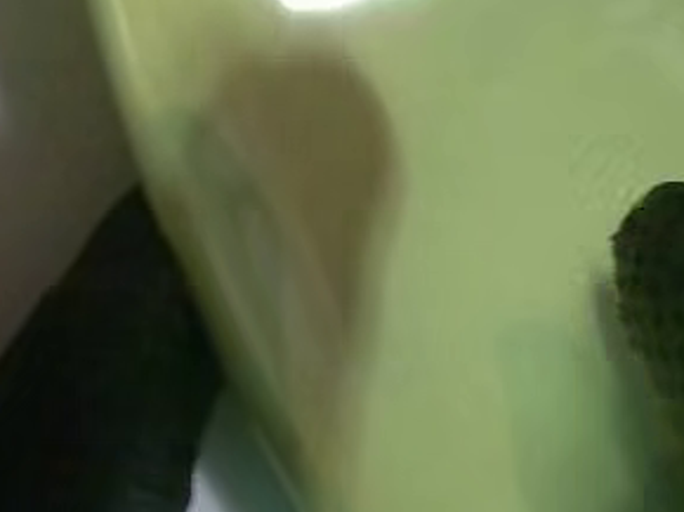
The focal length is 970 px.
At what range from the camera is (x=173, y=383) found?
7.2 centimetres

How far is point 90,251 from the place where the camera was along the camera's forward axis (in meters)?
0.080

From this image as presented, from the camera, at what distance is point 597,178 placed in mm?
175

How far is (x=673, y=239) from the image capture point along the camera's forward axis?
0.301 ft

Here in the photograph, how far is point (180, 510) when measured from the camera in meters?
0.075

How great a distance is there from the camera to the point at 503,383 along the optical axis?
5.04 inches

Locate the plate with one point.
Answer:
[484,79]

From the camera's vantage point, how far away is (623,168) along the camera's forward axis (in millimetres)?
183

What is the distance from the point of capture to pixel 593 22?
19.8cm
